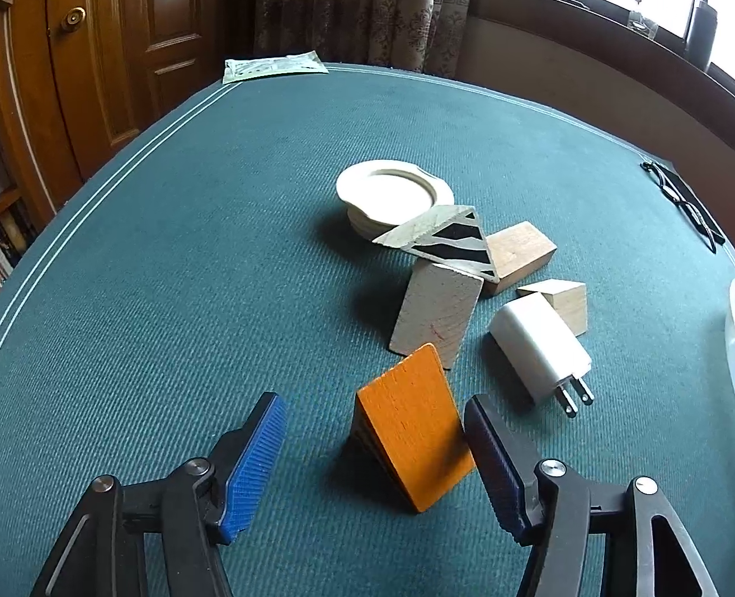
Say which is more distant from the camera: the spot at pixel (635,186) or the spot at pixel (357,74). spot at pixel (357,74)
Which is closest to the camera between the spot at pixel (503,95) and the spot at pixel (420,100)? spot at pixel (420,100)
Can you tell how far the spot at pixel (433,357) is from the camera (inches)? 4.1
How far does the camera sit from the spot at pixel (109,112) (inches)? 26.7
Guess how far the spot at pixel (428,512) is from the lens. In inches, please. 4.1
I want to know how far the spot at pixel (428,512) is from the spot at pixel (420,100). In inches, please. 15.6
